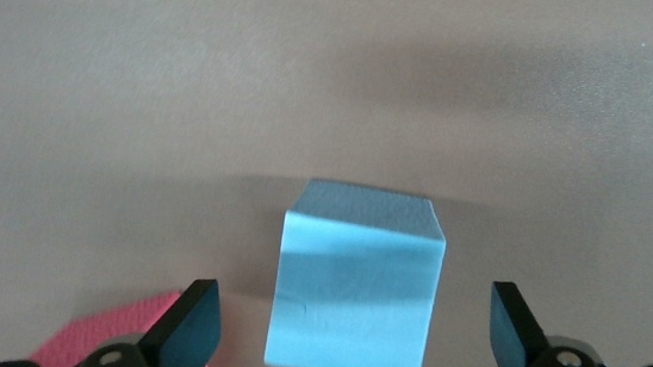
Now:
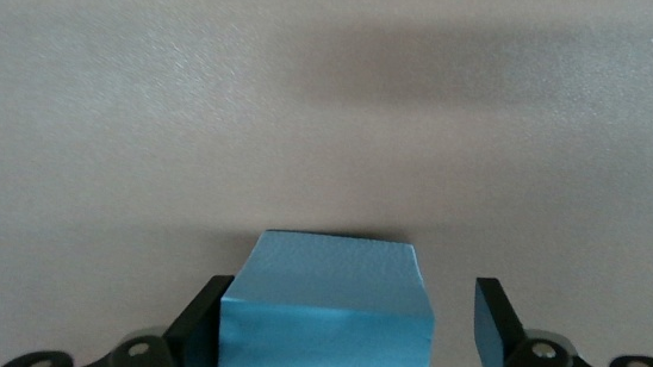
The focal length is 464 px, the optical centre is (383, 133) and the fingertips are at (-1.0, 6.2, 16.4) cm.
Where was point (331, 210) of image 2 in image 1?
[365, 172]
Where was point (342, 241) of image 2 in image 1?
[373, 191]
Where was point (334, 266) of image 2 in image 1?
[367, 206]
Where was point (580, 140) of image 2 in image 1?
[577, 141]
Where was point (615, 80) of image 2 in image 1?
[610, 90]
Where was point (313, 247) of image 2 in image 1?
[351, 193]
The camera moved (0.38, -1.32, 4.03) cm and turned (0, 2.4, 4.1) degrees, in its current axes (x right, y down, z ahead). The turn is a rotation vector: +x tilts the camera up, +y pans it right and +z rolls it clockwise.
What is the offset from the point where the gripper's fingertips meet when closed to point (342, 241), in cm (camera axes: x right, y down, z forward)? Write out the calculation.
Same point in image 1: (373, 191)
Lens distortion: small
With the camera's turn undone = (373, 191) rotated by (0, -2.4, -4.1) degrees = (358, 192)
Disparity in y = 192 - 241 = -49 px
Pixels from centre = 192 - 133 = 59 px
Depth = (focal length × move down - pixels from centre × move ahead) / disparity = (464 × (-1.32) - 59 × 4.03) / (-49) = (-612.48 - 237.77) / (-49) = -850.25 / (-49) = 17.4 cm
Right of the camera = (x - centre x) × depth / focal length = (342 - 383) × 17.4 / 464 = -1.5 cm
Down from the camera = (y - centre y) × depth / focal length = (241 - 133) × 17.4 / 464 = 4.0 cm
Offset = (right, down, depth) - fingertips = (-1.5, 4.0, 17.4) - (-1.0, 6.2, 16.4) = (-0.5, -2.2, 1.0) cm
Between the fingers? no
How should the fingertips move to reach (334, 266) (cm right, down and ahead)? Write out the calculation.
Same point in image 1: (367, 206)
Lens distortion: small
With the camera's turn undone = (367, 206) rotated by (0, -2.4, -4.1) degrees = (353, 208)
Disparity in y = 208 - 266 = -58 px
Pixels from centre = 208 - 133 = 75 px
Depth = (focal length × move down - pixels from centre × move ahead) / disparity = (464 × (-1.32) - 75 × 4.03) / (-58) = (-612.48 - 302.25) / (-58) = -914.73 / (-58) = 15.8 cm
Right of the camera = (x - centre x) × depth / focal length = (334 - 383) × 15.8 / 464 = -1.7 cm
Down from the camera = (y - centre y) × depth / focal length = (266 - 133) × 15.8 / 464 = 4.5 cm
Offset = (right, down, depth) - fingertips = (-1.7, 4.5, 15.8) - (-1.0, 6.2, 16.4) = (-0.7, -1.7, -0.6) cm
Between the fingers? maybe
